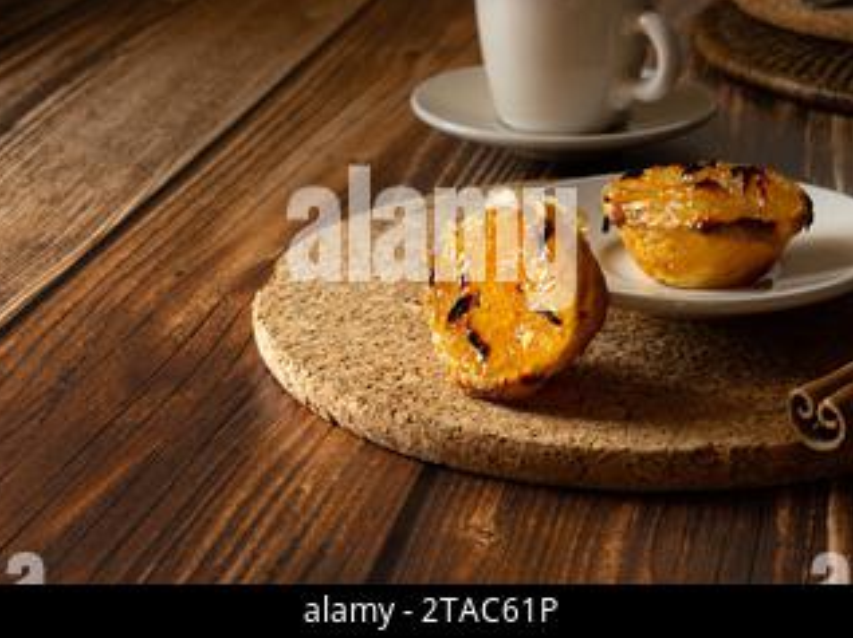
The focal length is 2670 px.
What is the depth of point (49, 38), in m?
1.487
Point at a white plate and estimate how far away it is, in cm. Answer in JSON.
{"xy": [784, 288], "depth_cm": 98.7}
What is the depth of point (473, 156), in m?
1.254
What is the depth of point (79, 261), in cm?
111.7
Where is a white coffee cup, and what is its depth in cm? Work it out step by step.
Location: (570, 41)
Edges: (476, 6), (677, 76)
Size in pixels = √((677 - 476)² + (76 - 6)²) = 213 px
Actual size ≈ 9.8 cm
Depth = focal length · actual size / size in pixels = 2670 · 9.8 / 213 = 122.8 cm
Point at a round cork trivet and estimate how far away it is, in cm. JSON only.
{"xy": [634, 381], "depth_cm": 95.3}
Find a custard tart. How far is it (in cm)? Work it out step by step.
Location: (706, 221)
Edges: (604, 221), (811, 223)
Size in pixels = √((811 - 604)² + (223 - 221)²) = 207 px
Actual size ≈ 7.6 cm
Depth = focal length · actual size / size in pixels = 2670 · 7.6 / 207 = 98.0 cm
